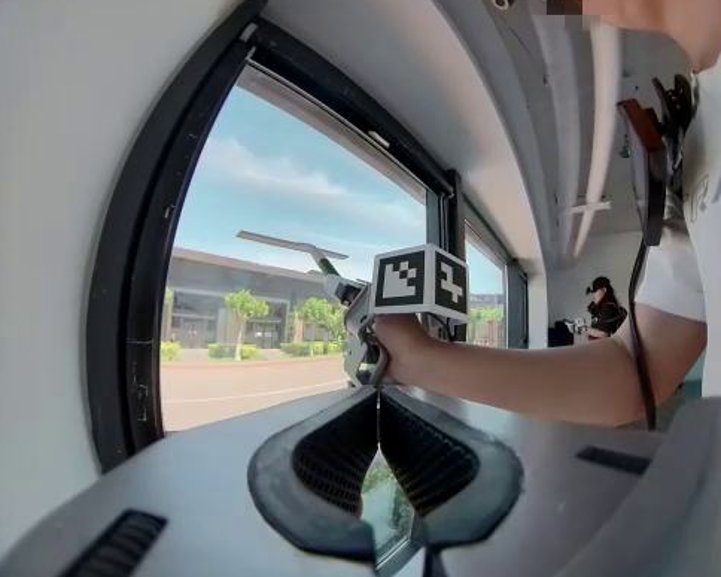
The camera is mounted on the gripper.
**When you look at this picture and think about how far things are from the camera, which would you say is nearer, the spot at pixel x=507, y=295 or the spot at pixel x=334, y=324? Tell me briefly.**
That would be the spot at pixel x=334, y=324.

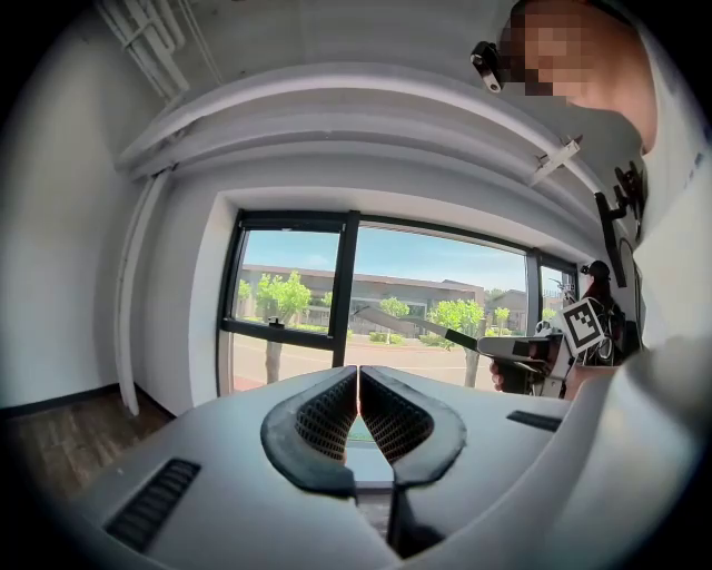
**When you look at this picture and think about how far things are from the camera, which would you say is nearer, the spot at pixel x=458, y=220 or the spot at pixel x=486, y=283? Tell me briefly.**
That would be the spot at pixel x=458, y=220.

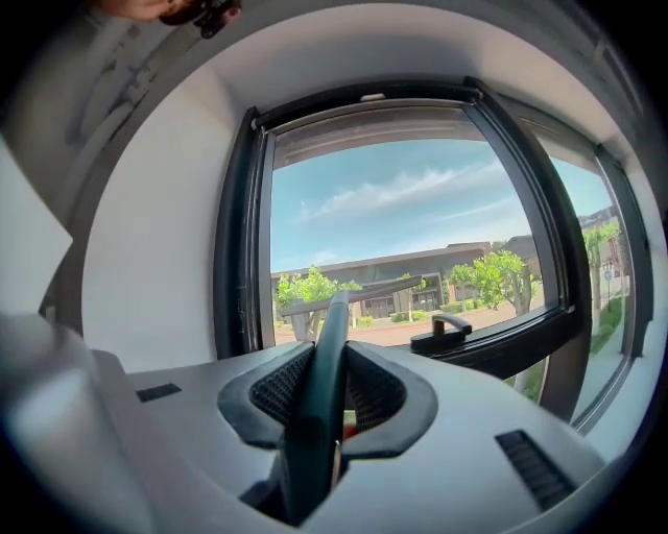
**When you look at this picture and think about how far things are from the camera, which would you say is nearer, the spot at pixel x=218, y=185 or the spot at pixel x=337, y=148? Tell me briefly.**
That would be the spot at pixel x=218, y=185.

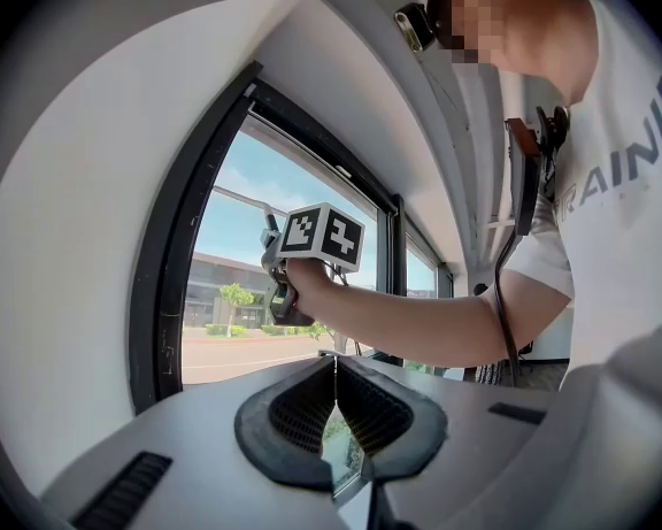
**When you look at this picture and think about how far things are from the camera, which would you say is nearer, the spot at pixel x=383, y=327 or the spot at pixel x=187, y=273? Tell me briefly.**
That would be the spot at pixel x=383, y=327.

